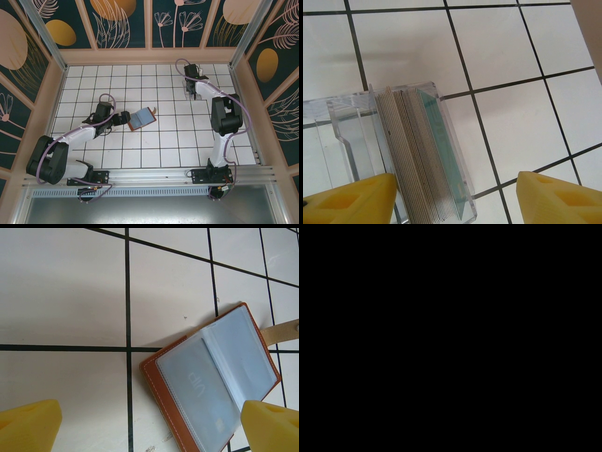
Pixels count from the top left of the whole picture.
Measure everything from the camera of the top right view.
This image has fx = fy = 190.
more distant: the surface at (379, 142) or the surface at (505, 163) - The surface at (505, 163)
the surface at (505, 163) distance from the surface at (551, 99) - 10.0 centimeters
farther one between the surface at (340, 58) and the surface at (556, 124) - The surface at (556, 124)
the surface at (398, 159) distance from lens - 10.6 centimeters
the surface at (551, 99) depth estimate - 22.3 centimeters
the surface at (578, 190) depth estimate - 6.9 centimeters
